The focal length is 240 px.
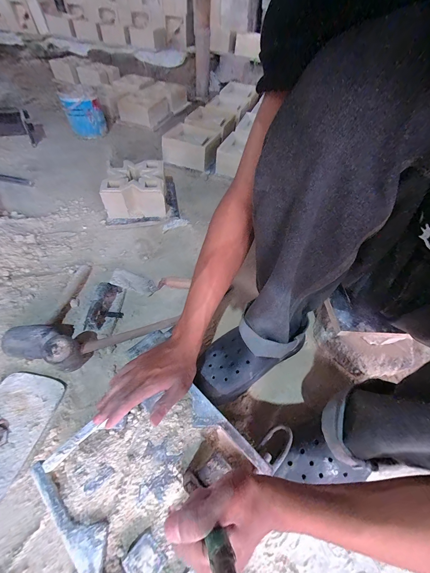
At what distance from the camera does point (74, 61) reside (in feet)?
5.17

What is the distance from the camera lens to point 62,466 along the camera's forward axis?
32.9cm

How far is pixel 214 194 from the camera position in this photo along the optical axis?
0.98m

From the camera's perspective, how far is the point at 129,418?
36.3 centimetres

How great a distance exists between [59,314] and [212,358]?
16.40 inches

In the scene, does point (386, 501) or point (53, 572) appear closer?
point (386, 501)

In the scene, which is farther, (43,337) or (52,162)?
(52,162)

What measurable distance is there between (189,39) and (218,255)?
271.9cm

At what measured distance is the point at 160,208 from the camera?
83.7cm

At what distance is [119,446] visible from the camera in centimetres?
33.9

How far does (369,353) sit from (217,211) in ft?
1.41

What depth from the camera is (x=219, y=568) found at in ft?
0.49

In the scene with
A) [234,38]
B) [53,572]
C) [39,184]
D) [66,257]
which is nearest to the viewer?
[53,572]

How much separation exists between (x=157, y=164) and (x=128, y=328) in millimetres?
629

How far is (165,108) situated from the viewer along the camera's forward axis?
1.51 m

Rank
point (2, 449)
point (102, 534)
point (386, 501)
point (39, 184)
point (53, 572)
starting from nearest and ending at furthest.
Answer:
point (386, 501), point (102, 534), point (53, 572), point (2, 449), point (39, 184)

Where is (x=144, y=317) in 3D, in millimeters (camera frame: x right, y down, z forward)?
(-185, 82, 624)

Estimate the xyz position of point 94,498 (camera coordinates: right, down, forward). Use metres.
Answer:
(-0.155, 0.274, 0.308)

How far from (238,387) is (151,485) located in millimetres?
204

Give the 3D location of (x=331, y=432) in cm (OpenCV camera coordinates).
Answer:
(15.6, 19.4, 31.8)

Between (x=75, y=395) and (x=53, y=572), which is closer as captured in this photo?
(x=53, y=572)

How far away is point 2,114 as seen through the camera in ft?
3.35

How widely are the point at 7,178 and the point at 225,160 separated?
855mm
